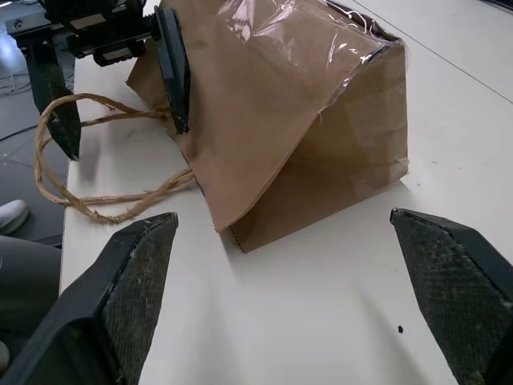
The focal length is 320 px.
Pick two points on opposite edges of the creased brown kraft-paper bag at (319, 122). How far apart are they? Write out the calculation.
Physical size ≈ 16.2 cm
Edges: (168, 126), (406, 120)
Size in the image = √((406 - 168)² + (126 - 120)²) = 238 px
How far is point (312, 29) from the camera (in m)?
0.15
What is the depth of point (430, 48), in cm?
35.5
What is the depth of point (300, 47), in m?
0.15
